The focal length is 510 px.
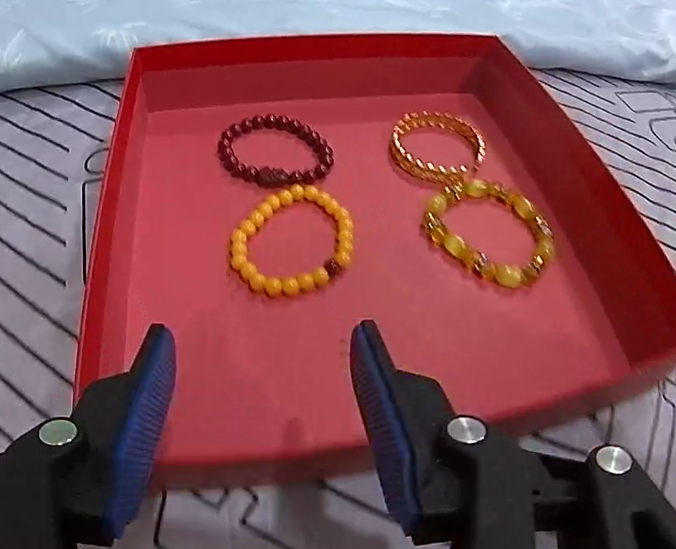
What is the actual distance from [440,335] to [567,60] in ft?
0.91

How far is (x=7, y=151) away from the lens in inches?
10.58

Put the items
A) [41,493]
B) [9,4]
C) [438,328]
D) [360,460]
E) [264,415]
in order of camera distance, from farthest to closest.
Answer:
[9,4], [438,328], [264,415], [360,460], [41,493]

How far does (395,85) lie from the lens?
324 millimetres

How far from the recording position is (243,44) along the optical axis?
0.28 metres

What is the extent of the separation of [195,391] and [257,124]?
6.69 inches

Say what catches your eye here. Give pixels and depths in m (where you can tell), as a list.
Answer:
- red tray (624,260): 0.223 m
- dark red bracelet (275,154)

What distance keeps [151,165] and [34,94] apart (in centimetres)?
13.3

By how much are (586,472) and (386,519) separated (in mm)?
120

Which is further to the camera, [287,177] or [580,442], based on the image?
[287,177]

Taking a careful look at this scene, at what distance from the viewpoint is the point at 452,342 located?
22.4 cm

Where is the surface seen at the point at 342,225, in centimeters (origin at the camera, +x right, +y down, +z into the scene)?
(0.3, -2.4, 25.2)

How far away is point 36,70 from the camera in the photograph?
283 mm

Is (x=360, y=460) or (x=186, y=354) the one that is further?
(x=186, y=354)

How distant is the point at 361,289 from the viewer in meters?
0.24

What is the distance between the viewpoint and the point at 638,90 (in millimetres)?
384

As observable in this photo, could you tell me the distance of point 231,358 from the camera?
0.21 meters

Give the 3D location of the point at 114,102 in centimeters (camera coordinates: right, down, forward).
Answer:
(-14.8, -11.4, 30.3)
